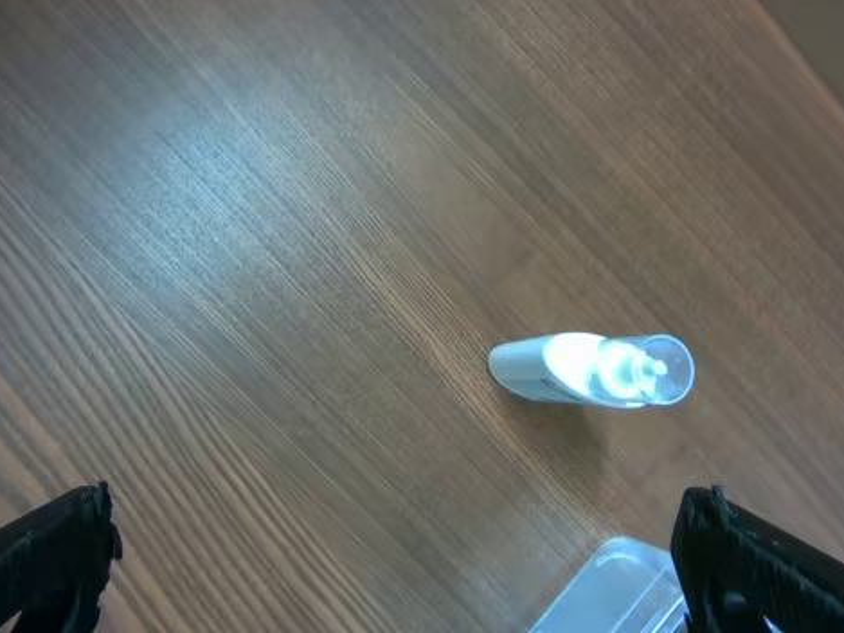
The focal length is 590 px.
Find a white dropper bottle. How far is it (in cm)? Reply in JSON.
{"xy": [573, 365], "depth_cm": 28.2}
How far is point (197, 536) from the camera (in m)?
0.331
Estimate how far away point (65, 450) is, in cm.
32.4
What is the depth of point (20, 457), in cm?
32.0
